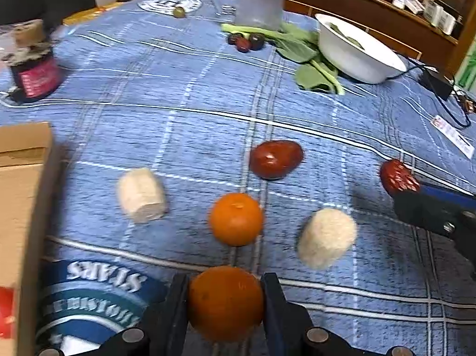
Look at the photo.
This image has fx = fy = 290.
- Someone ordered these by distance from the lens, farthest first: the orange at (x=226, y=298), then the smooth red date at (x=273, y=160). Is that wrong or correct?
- Wrong
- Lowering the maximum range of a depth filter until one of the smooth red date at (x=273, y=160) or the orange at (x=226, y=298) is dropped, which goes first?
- The smooth red date
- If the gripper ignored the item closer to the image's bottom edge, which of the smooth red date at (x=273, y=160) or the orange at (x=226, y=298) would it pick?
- The smooth red date
